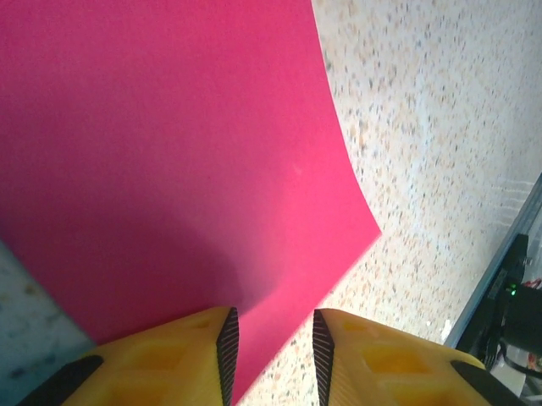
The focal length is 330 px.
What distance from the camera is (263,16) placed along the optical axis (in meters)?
0.09

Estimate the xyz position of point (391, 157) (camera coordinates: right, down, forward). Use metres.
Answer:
(0.053, -0.020, 0.146)

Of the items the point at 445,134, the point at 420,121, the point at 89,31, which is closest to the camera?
the point at 89,31

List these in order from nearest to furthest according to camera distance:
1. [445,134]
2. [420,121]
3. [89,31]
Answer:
[89,31] → [420,121] → [445,134]

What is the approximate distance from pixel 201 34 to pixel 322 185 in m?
0.06

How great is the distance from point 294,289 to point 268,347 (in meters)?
0.02

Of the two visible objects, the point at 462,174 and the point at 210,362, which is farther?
the point at 462,174

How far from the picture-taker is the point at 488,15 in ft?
0.64

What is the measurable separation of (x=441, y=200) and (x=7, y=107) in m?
0.20

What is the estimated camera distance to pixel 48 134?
5.8 cm

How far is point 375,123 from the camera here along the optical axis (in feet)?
0.43

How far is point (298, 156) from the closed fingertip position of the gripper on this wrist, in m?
0.05

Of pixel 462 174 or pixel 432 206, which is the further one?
pixel 462 174

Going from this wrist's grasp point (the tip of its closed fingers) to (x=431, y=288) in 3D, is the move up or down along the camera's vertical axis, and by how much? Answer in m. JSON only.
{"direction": "down", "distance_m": 0.022}

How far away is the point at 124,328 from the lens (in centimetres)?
7.4

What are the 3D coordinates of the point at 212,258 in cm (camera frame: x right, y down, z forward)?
(-1.5, 1.5, 8.8)

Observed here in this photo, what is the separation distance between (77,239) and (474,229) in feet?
0.91

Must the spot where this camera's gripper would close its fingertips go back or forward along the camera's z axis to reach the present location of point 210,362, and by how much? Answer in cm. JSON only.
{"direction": "back", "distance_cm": 2.8}

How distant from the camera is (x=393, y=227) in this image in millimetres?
159

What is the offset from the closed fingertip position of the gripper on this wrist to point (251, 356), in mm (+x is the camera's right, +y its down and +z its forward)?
(-8, 15, 13)

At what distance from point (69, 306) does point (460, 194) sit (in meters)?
0.23

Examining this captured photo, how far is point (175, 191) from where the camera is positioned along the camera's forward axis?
77mm

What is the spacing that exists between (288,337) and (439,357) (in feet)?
0.21

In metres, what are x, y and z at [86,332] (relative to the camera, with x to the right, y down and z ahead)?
(-0.039, 0.028, 0.069)

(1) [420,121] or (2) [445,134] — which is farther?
(2) [445,134]

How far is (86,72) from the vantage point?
6.1 centimetres

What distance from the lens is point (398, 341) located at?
69mm
